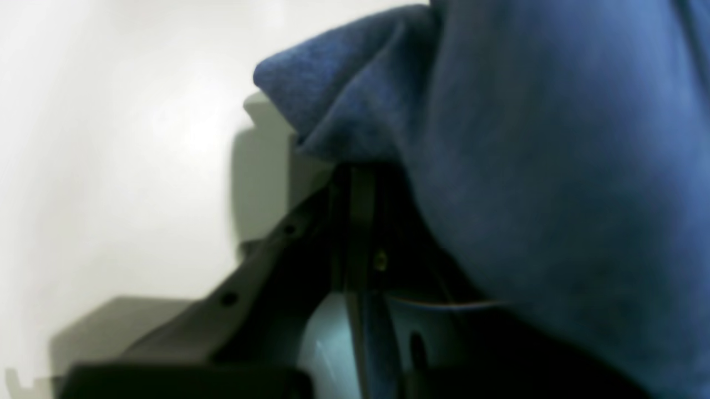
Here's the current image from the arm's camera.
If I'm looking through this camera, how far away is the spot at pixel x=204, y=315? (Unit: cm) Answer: Depth: 5.8 centimeters.
